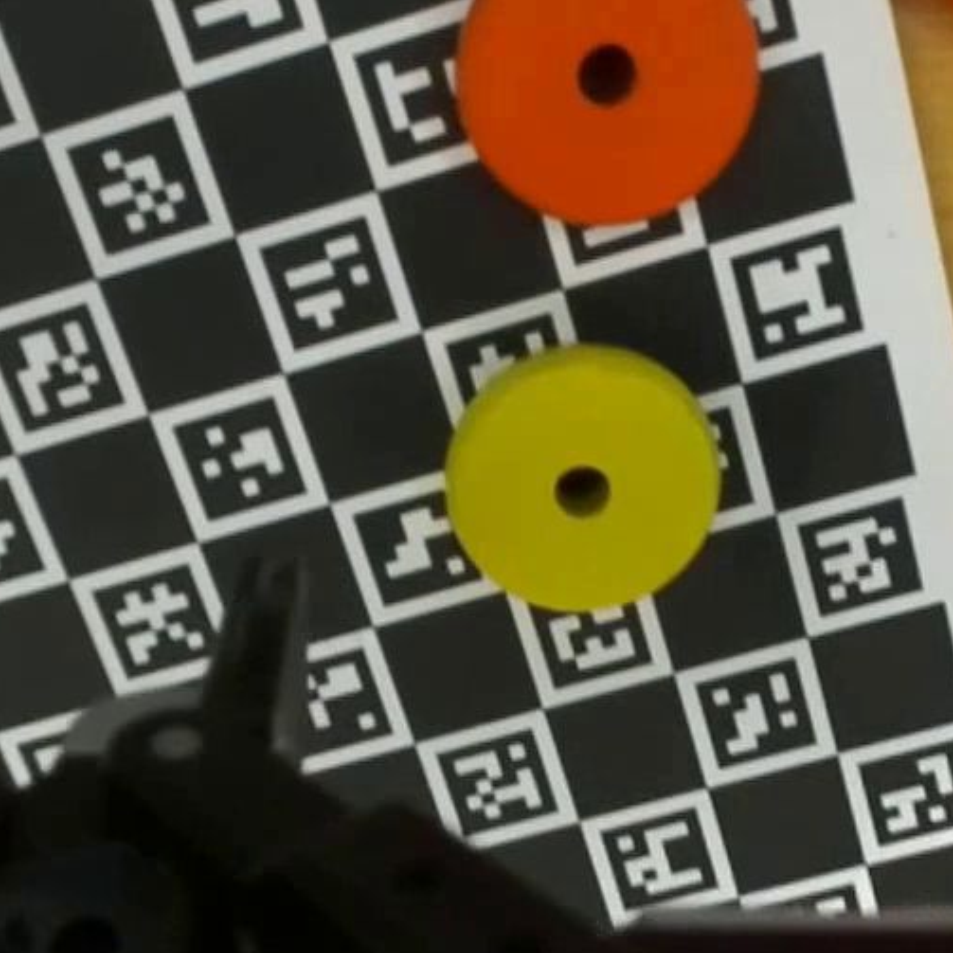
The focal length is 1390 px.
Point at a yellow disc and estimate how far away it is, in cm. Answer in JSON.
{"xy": [578, 449], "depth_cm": 18.5}
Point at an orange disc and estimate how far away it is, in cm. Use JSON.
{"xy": [612, 38], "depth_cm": 16.9}
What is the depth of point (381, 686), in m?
0.206
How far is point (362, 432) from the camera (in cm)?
19.5
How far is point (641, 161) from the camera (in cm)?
17.3
